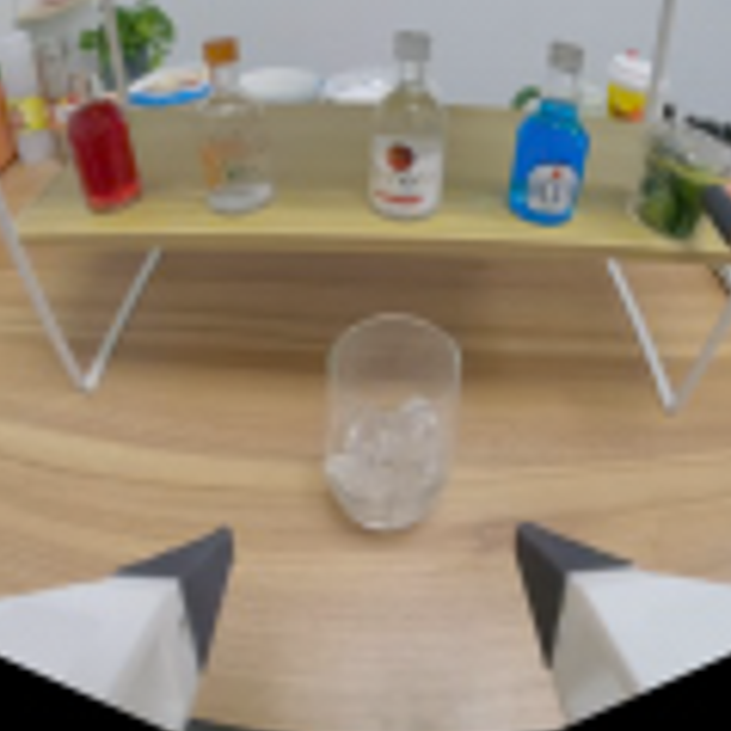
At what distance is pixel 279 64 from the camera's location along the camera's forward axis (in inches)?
72.93

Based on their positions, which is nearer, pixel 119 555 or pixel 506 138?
pixel 119 555

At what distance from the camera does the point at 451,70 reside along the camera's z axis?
1.842 metres

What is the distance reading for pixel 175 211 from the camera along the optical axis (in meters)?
0.293

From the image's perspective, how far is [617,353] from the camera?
1.411 ft

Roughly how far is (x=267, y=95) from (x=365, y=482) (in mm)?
531

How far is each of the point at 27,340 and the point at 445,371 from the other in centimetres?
39.7

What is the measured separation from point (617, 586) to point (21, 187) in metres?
0.836

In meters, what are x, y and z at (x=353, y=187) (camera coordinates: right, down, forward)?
(-0.007, -0.106, 0.309)

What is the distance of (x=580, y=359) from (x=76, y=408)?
415 millimetres

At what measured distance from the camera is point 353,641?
0.929 ft

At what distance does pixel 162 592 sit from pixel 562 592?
8.2cm

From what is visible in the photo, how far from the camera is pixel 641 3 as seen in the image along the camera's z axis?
1523 millimetres

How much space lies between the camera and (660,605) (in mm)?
81

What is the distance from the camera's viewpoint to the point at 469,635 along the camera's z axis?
28.4cm

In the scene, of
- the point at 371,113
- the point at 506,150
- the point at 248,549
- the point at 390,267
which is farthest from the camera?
the point at 390,267

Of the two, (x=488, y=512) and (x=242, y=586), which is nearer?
(x=242, y=586)

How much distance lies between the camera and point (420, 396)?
0.311 metres

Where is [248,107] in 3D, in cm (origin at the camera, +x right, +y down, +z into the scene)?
(-6.1, -13.1, 24.9)

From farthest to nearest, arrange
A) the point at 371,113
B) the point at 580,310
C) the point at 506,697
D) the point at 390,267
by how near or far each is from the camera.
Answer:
the point at 390,267 > the point at 580,310 > the point at 371,113 > the point at 506,697

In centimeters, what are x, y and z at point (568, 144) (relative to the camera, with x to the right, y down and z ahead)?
(10.5, -11.0, 24.4)

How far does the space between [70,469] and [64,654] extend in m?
0.331

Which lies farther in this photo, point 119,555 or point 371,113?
point 371,113
